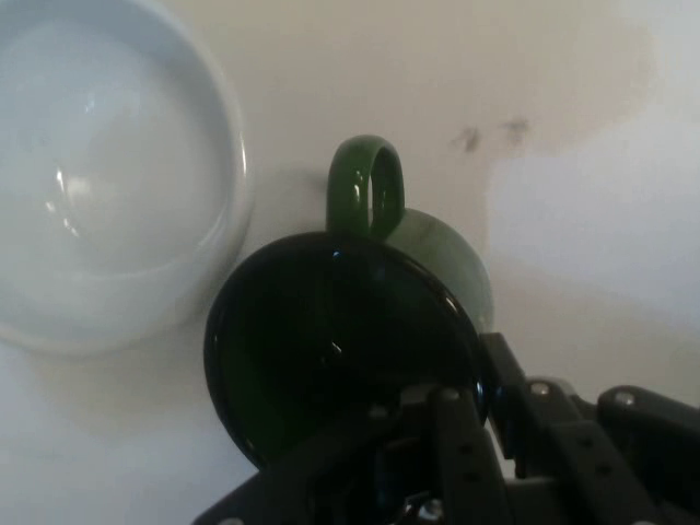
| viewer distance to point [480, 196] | 294 millimetres |
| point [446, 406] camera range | 132 millimetres |
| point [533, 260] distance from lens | 294 millimetres |
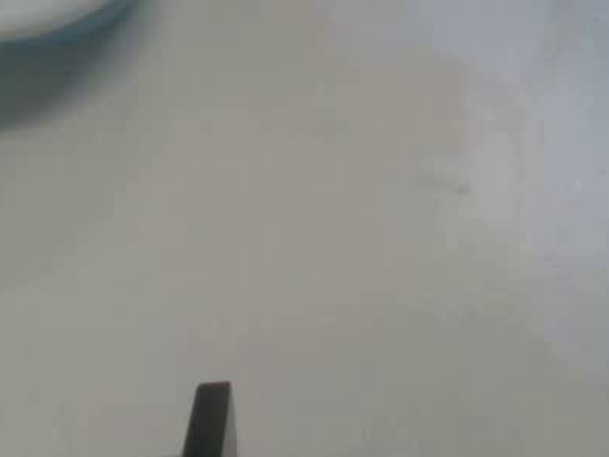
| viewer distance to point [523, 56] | 390 millimetres |
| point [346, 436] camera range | 365 millimetres |
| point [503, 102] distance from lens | 387 millimetres |
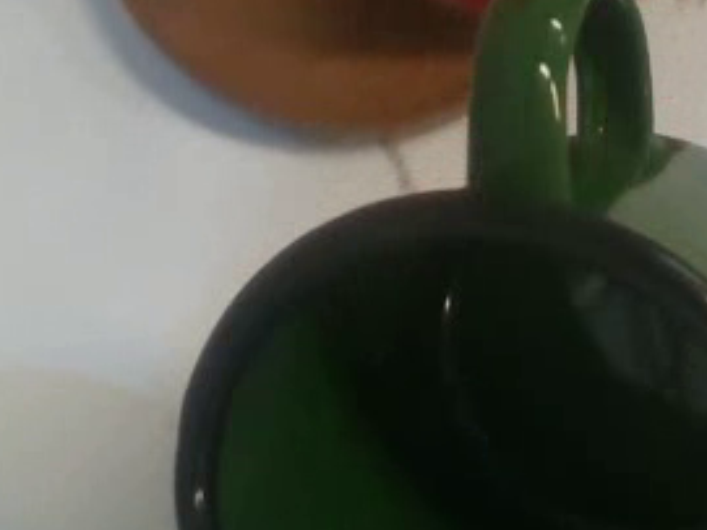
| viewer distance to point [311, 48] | 460 millimetres |
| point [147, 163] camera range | 469 millimetres |
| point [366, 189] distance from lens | 463 millimetres |
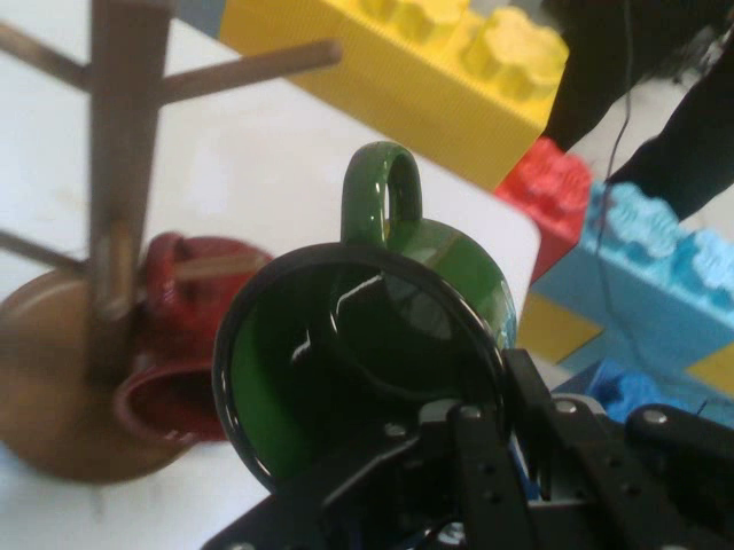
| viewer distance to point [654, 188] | 1164 millimetres |
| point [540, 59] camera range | 911 millimetres |
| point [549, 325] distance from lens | 1212 millimetres |
